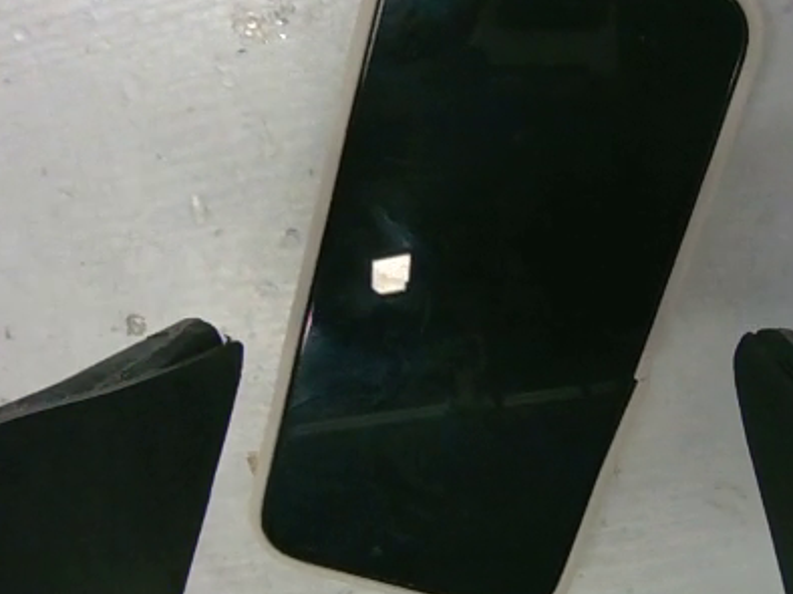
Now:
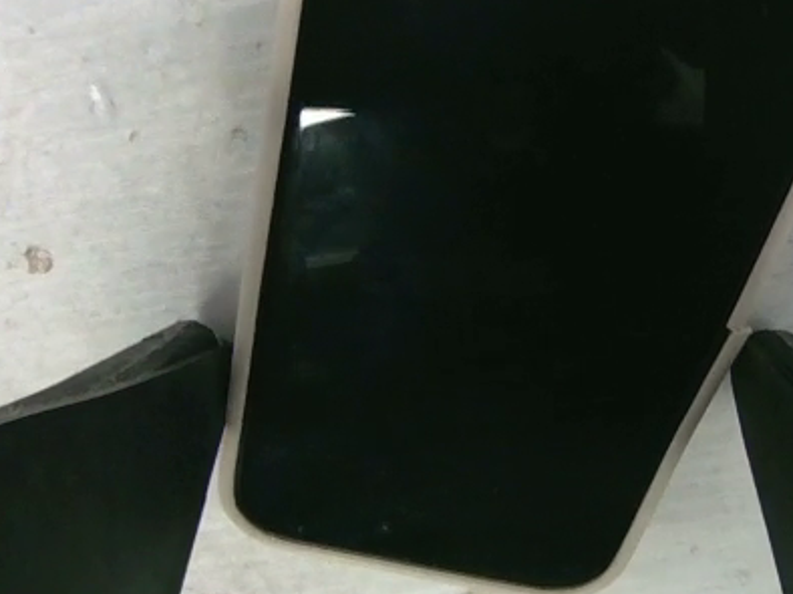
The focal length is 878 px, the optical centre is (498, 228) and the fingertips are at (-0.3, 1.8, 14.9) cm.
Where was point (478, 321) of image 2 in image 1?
[454, 371]
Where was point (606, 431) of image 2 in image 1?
[550, 467]
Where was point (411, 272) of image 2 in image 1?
[408, 333]
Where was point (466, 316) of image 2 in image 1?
[446, 368]
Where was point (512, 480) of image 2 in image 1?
[478, 508]
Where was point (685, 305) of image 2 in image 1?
[606, 358]
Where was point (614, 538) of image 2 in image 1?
[558, 564]
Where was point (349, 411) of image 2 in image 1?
[356, 445]
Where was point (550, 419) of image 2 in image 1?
[507, 455]
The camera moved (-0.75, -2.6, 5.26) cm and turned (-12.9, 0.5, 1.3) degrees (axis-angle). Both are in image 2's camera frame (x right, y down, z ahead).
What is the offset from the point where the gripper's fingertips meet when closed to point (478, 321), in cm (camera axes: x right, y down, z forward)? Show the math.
Match in image 1: (454, 371)
Lens distortion: small
Corrected for the turn = (454, 371) rotated by (12.9, -0.5, -1.3) degrees = (448, 173)
Disparity in y = 173 - 321 = -148 px
Pixels from centre = 173 - 228 = -55 px
Depth = (focal length * move down - pixels from centre * move ahead) / disparity = (878 * (-2.6) - (-55) * 5.26) / (-148) = (-2282.8 - (-289.3)) / (-148) = -1993.5 / (-148) = 13.5 cm
Right of the camera = (x - centre x) * depth / focal length = (478 - 498) * 13.5 / 878 = -0.3 cm
Down from the camera = (y - centre y) * depth / focal length = (321 - 228) * 13.5 / 878 = 1.4 cm
Offset = (right, down, depth) - fingertips = (-0.3, 1.4, 13.5) - (-0.3, 1.8, 14.9) = (0.0, -0.4, -1.4) cm
Would closing now pinch that exact spot? maybe
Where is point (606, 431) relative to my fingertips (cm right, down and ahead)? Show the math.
Match in image 1: (550, 467)
Lens distortion: small
Corrected for the turn = (550, 467) rotated by (12.9, -0.5, -1.3) degrees = (544, 263)
Disparity in y = 263 - 431 = -168 px
Pixels from centre = 263 - 228 = 35 px
Depth = (focal length * move down - pixels from centre * move ahead) / disparity = (878 * (-2.6) - 35 * 5.26) / (-168) = (-2282.8 - 184.1) / (-168) = -2466.9 / (-168) = 14.7 cm
Right of the camera = (x - centre x) * depth / focal length = (606 - 498) * 14.7 / 878 = 1.8 cm
Down from the camera = (y - centre y) * depth / focal length = (431 - 228) * 14.7 / 878 = 3.4 cm
Offset = (right, down, depth) - fingertips = (1.8, 3.4, 14.7) - (-0.3, 1.8, 14.9) = (2.1, 1.6, -0.2) cm
Would closing now pinch that exact spot? maybe
